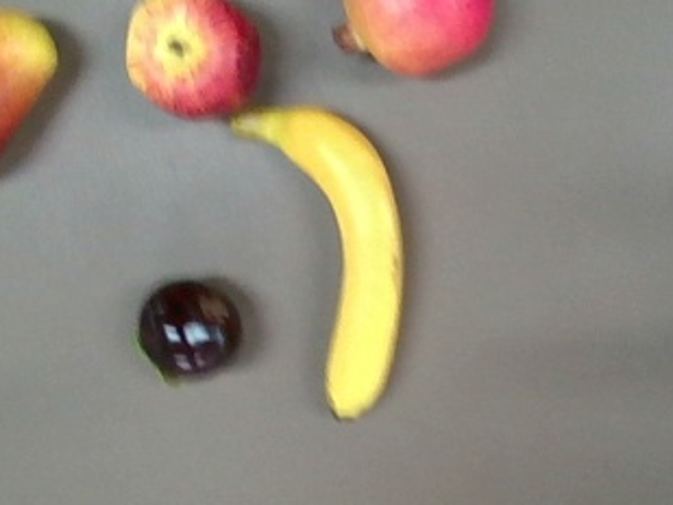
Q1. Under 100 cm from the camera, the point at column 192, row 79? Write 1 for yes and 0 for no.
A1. 1

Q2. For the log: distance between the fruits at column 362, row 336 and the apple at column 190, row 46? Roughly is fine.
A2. approximately 18 cm

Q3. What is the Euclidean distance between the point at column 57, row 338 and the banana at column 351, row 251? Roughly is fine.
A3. approximately 20 cm

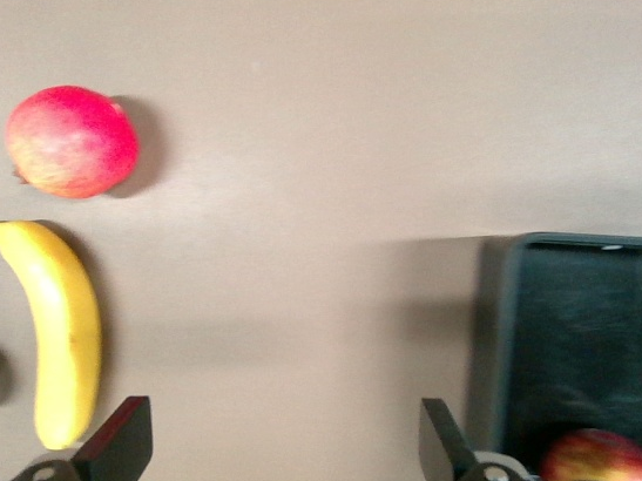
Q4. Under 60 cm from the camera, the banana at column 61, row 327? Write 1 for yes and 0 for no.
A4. 1

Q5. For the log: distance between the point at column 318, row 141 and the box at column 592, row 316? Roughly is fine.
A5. approximately 23 cm

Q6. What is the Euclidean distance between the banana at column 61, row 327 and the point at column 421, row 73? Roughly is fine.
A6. approximately 32 cm

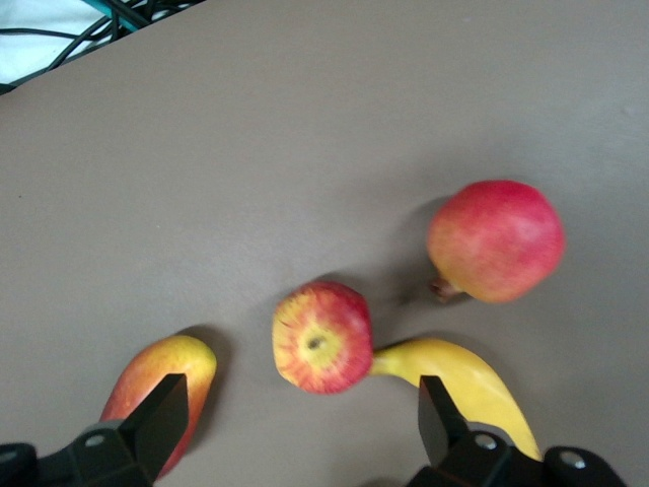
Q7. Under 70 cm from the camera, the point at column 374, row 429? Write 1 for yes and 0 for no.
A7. 1

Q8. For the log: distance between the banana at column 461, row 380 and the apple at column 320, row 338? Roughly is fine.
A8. approximately 10 cm

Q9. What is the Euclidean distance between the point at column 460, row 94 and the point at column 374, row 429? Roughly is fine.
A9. approximately 26 cm

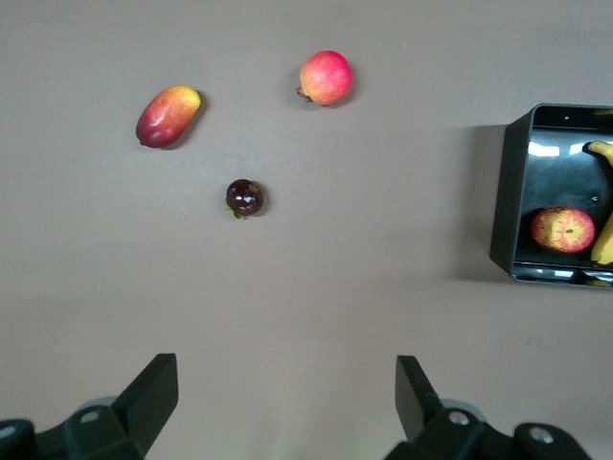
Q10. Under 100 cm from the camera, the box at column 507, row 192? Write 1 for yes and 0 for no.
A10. 1

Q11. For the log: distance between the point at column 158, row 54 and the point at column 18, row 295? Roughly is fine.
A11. approximately 52 cm

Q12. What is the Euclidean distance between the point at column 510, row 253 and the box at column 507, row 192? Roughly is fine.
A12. approximately 10 cm

